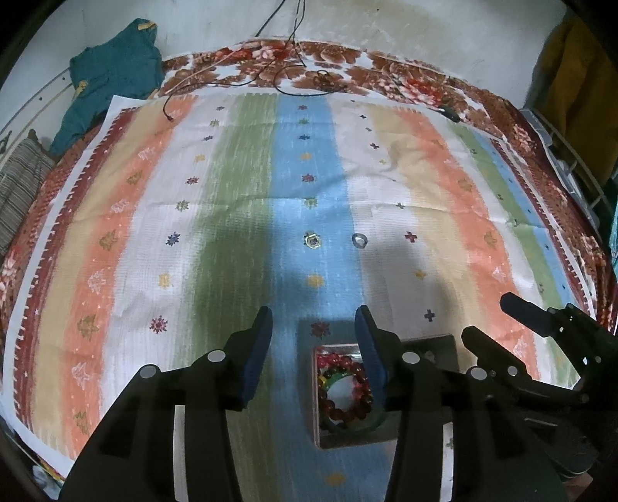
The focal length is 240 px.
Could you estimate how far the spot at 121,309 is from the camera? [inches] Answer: About 8.7 in.
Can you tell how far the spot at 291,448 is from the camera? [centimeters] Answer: About 17.8 cm.
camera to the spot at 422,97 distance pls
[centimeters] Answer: About 61.4 cm.
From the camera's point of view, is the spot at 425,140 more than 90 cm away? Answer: No.
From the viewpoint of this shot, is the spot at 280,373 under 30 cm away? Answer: Yes.
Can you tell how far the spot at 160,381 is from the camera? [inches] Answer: About 2.4 in.
